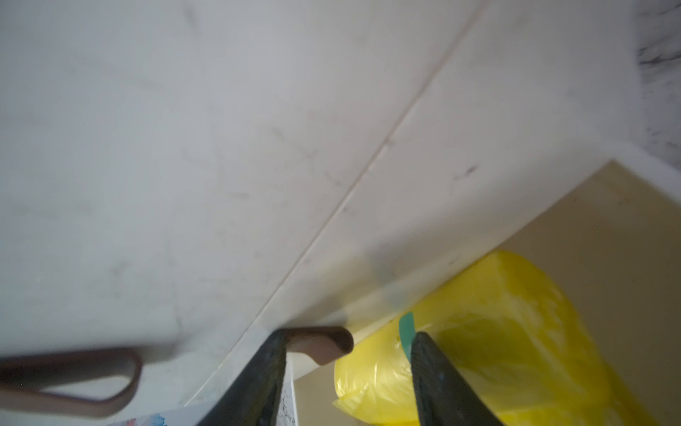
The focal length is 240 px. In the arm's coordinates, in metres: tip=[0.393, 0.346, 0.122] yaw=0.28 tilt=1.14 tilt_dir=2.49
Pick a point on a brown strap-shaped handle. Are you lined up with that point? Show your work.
Brown strap-shaped handle: pixel (76, 367)
Where the gripper would land if it went straight down: (402, 341)
Error right in the picture ≈ -0.009 m
Error up in the picture ≈ 0.002 m
Picture right, in the arm's axes = (cos(yaw), sin(yaw)) = (cos(0.28), sin(0.28)) = (0.961, 0.276)
Picture up, in the arm's axes = (-sin(yaw), cos(yaw)) = (-0.276, 0.961)
Move = error right × picture right + error up × picture up = -0.009 × (0.961, 0.276) + 0.002 × (-0.276, 0.961) = (-0.009, -0.001) m
Goal = tip + move = (0.393, 0.346) + (-0.009, -0.001) = (0.384, 0.345) m
Length of the move = √((-0.009)² + (-0.001)²) = 0.009 m
Lined up (within 0.02 m)? 0.009 < 0.02, so yes
